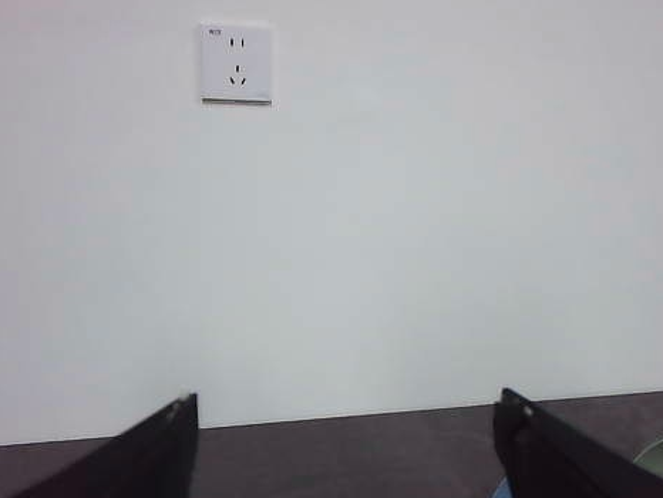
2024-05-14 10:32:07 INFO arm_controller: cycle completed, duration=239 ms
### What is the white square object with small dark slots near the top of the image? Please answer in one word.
Socket

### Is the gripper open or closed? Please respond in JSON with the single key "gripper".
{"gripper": "open"}

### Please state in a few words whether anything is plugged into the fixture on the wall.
Nothing is plugged in.

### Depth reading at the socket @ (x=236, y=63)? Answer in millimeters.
810 millimetres

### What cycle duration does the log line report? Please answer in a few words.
239 ms

